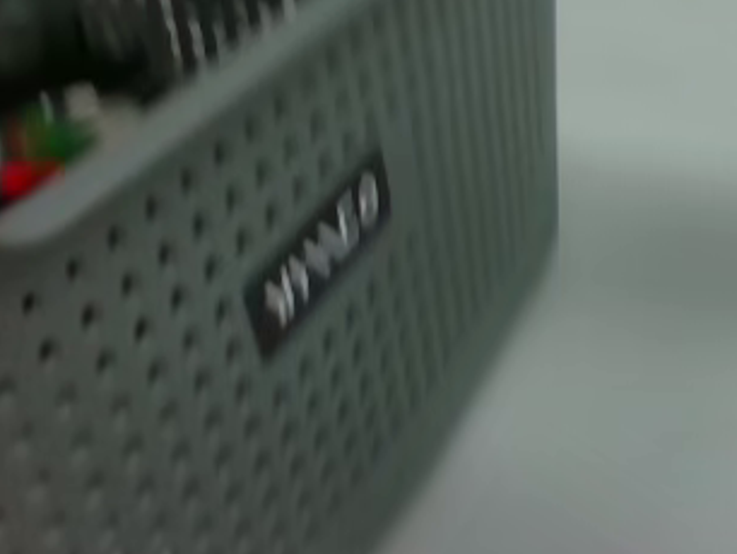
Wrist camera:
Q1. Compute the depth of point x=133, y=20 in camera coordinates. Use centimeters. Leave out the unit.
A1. 54.3

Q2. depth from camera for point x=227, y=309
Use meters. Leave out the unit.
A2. 0.293

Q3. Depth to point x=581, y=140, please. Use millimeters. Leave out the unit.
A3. 531

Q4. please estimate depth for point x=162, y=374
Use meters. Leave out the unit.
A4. 0.281

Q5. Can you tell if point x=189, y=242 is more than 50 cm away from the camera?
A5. No.

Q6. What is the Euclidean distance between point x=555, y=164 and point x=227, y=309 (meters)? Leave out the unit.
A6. 0.191

